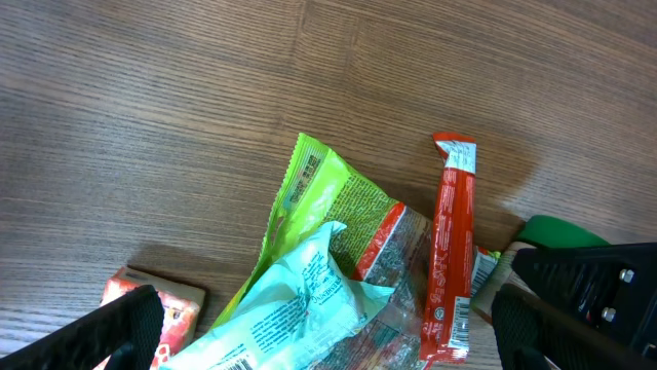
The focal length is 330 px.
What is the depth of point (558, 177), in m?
0.27
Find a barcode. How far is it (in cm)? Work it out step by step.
Location: (459, 334)
Opposite edges: (458, 348), (459, 297)
Span in the image = √((459 - 458)² + (348 - 297)²) = 51 px
Actual span ≈ 3.2 cm
Depth = focal length × actual span / span in the image = 330 × 3.2 / 51 = 20.7 cm
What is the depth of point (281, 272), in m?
0.19
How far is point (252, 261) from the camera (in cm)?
22.2
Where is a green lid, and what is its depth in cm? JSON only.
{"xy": [548, 231], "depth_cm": 21.8}
